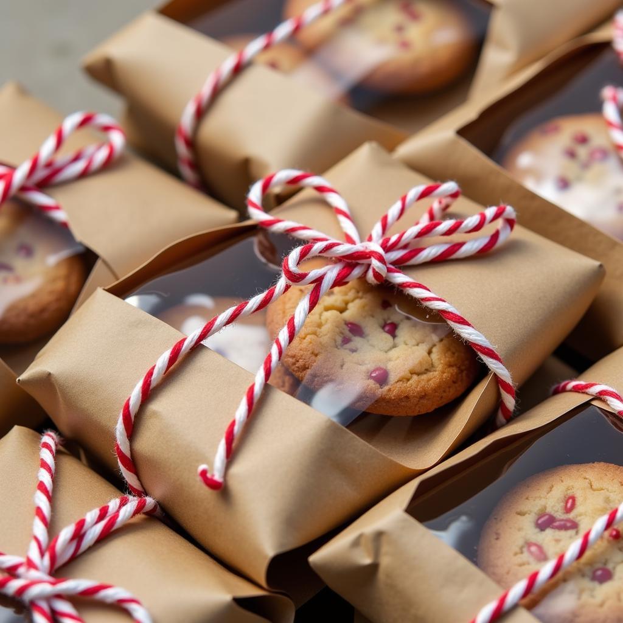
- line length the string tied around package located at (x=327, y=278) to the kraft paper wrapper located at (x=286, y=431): 1.8 inches.
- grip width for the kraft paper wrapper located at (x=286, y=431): 3.5 inches.
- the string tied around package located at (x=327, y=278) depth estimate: 13.7 inches.
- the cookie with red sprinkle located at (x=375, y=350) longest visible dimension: 2.5 inches.
